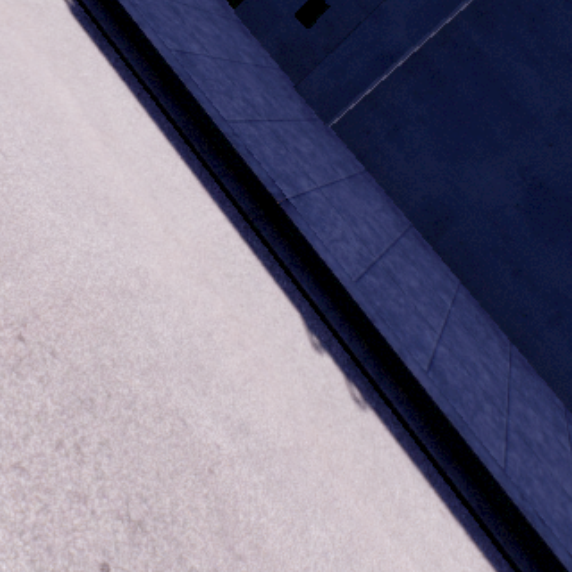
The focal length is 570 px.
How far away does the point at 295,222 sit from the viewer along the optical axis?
662 cm

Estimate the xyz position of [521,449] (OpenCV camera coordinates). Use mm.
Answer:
(2724, 1874, 7769)

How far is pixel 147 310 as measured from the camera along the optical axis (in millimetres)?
4267

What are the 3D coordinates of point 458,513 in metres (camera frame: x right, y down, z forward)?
(1.58, 2.11, 6.19)

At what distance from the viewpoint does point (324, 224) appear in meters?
7.35

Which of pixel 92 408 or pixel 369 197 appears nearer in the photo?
pixel 92 408

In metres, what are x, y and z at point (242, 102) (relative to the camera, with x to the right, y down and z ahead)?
(-0.63, -2.60, 7.79)

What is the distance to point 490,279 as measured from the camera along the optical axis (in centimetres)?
1044

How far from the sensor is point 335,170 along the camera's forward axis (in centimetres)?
912

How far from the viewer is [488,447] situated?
7.02 meters

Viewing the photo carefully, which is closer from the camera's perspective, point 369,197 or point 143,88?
point 143,88

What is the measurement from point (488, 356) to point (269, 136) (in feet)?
14.9

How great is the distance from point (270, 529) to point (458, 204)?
297 inches

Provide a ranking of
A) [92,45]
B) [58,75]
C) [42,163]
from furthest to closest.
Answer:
[92,45] → [58,75] → [42,163]

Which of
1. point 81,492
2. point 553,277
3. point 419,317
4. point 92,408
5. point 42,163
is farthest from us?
point 553,277

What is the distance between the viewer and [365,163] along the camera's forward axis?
10.6 meters

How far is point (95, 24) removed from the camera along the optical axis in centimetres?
634

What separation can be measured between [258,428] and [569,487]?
5.42m

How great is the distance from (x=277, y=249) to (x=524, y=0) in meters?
6.14

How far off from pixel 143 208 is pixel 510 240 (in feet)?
23.4

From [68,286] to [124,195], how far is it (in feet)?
4.44

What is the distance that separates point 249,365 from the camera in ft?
16.0

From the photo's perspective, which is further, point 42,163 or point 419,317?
point 419,317
